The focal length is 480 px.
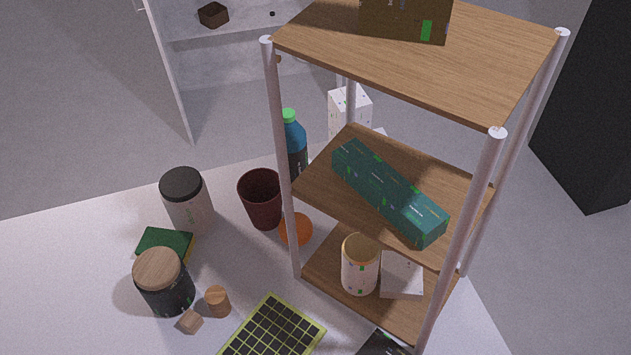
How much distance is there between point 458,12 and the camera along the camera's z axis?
53.8 centimetres

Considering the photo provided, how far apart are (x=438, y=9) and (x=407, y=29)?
0.038 m

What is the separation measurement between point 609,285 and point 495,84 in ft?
4.976

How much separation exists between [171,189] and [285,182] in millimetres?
309

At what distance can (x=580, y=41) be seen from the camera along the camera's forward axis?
162.8cm

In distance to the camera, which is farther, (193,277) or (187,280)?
(193,277)

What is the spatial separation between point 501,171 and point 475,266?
1.119 m

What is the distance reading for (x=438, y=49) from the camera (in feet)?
1.626

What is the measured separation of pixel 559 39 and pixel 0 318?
1009 mm

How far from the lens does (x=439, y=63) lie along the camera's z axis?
0.482 m

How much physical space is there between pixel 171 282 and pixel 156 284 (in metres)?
0.024

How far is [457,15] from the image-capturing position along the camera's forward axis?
0.533 m

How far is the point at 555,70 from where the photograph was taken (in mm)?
2373

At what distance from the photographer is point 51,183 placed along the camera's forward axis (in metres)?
2.020

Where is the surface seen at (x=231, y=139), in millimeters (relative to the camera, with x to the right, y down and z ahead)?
(-376, -171, 2149)

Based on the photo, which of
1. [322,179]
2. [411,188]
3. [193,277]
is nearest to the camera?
[411,188]

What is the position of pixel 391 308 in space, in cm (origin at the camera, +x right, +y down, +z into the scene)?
(13.7, 23.7, 86.9)

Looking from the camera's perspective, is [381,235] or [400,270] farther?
[400,270]

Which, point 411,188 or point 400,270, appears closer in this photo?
point 411,188

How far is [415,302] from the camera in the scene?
0.875 m

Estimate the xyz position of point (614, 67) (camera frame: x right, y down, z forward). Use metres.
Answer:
(0.943, -0.348, 1.520)

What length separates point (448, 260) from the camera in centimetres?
57.7

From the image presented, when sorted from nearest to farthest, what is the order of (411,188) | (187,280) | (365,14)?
(365,14) → (411,188) → (187,280)
